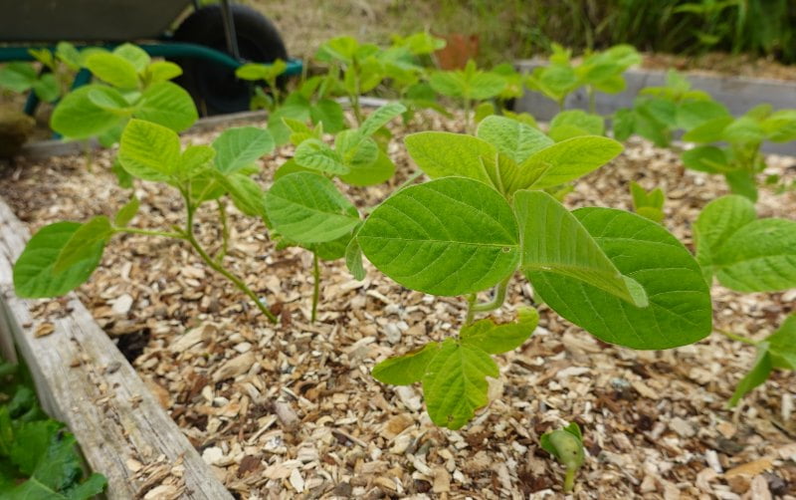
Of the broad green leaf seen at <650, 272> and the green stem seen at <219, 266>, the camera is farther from the green stem.
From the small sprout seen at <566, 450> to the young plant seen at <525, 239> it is 0.171 metres.
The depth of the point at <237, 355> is 0.520 metres.
